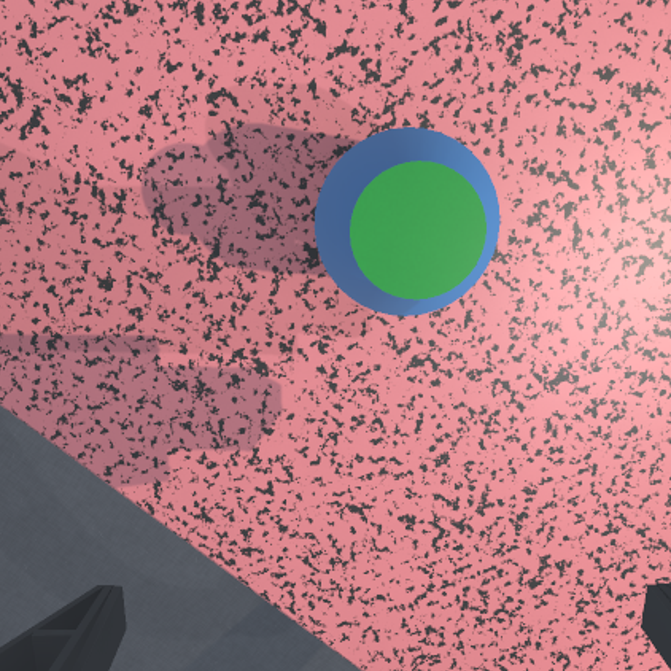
The distance between the lens and the bottle at (407, 221) is 0.150m.
The camera is separated from the surface at (361, 458) by 0.287m.
Measured point to point, the bottle at (407, 221) and the surface at (174, 314) are 0.152m apart.
Between the surface at (231, 93) and the surface at (158, 625), the one that lies farther from the camera is the surface at (158, 625).
The direct distance between the surface at (42, 614) and the surface at (231, 93) works out to 1.228m.
Looking through the camera, the surface at (42, 614) is about 1.205m away.
The surface at (174, 314) appears at a camera distance of 0.277m.
The surface at (558, 320) appears at a camera distance of 0.273m.
